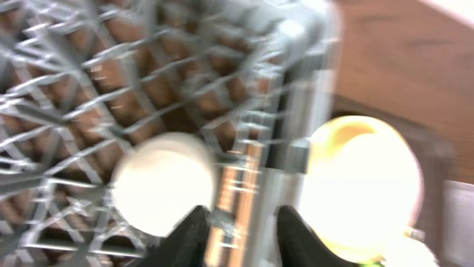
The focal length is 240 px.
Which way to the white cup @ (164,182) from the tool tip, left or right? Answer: left
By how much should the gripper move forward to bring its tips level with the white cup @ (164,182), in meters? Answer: 0.044 m
